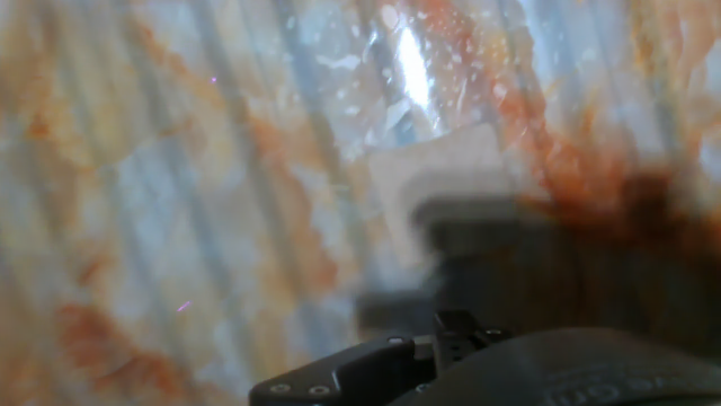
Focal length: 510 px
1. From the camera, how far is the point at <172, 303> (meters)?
approximately 0.319 meters
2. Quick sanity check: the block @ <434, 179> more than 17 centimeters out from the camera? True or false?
true
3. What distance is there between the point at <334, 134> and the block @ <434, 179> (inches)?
approximately 2.5 inches
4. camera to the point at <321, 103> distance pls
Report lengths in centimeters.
approximately 29.1 centimeters
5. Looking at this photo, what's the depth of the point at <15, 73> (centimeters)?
approximately 30.5 centimeters
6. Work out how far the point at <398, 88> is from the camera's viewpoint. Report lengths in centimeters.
approximately 28.5 centimeters
